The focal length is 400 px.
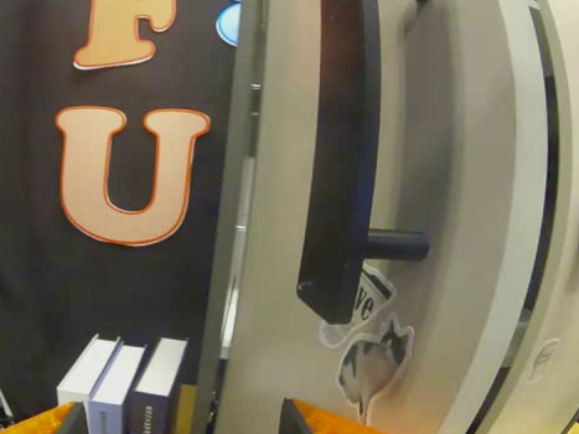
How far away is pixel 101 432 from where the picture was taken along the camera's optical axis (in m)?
0.318

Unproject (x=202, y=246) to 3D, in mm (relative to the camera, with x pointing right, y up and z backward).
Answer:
(-171, -66, -771)

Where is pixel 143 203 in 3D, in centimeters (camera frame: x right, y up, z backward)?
(-28.8, 3.0, -74.5)

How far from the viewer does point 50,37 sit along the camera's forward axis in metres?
0.689

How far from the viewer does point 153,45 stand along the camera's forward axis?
0.729 m

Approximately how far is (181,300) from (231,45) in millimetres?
617

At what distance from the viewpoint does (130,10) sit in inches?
28.20

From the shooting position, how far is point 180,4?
0.735 meters

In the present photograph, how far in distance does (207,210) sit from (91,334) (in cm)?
40.6

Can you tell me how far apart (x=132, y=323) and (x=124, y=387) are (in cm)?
45.1

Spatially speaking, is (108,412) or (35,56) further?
(35,56)

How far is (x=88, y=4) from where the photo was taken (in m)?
0.701

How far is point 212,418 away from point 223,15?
834mm

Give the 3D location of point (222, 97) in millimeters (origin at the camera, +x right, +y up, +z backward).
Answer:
(-125, 273, -756)

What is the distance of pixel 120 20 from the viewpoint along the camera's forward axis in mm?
713

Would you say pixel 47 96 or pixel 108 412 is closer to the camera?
pixel 108 412

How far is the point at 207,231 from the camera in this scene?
769 mm

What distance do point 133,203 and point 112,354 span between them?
0.404 metres

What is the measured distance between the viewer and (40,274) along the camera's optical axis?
72.4cm

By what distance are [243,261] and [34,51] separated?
0.785 metres

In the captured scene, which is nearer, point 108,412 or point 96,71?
point 108,412
